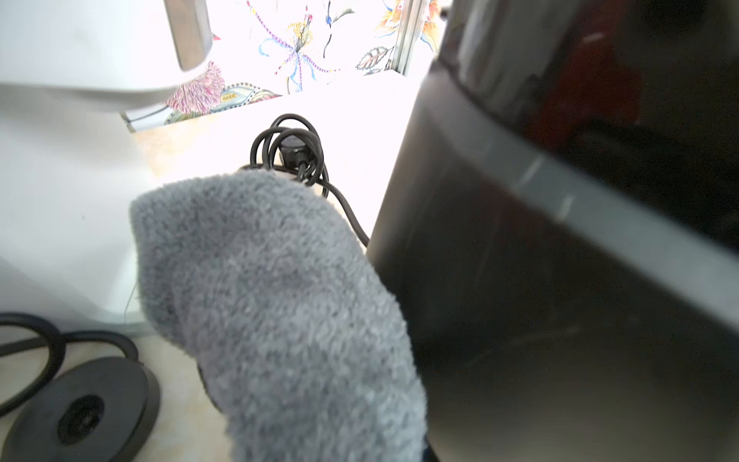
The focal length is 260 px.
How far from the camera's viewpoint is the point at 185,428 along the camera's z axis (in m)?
0.063

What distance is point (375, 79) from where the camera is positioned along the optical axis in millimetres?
540

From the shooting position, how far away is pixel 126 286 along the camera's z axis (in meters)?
0.178

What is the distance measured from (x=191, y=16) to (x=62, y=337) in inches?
7.52

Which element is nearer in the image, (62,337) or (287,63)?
(62,337)

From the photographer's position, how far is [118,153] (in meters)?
0.180

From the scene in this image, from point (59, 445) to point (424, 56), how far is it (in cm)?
74.2

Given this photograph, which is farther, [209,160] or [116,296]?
[209,160]

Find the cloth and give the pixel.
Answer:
(271, 288)

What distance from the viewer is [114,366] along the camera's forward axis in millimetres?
155

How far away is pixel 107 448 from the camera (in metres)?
0.134

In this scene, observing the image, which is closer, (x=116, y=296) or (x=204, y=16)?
(x=204, y=16)

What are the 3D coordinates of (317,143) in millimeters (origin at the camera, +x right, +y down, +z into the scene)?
(-52, -82, 274)

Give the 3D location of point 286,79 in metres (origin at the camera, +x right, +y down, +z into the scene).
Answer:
(-0.143, -0.243, 0.461)

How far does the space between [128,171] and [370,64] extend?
0.538 metres

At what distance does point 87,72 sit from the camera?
0.093m

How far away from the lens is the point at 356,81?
1.705ft

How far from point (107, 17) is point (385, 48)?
0.616 meters
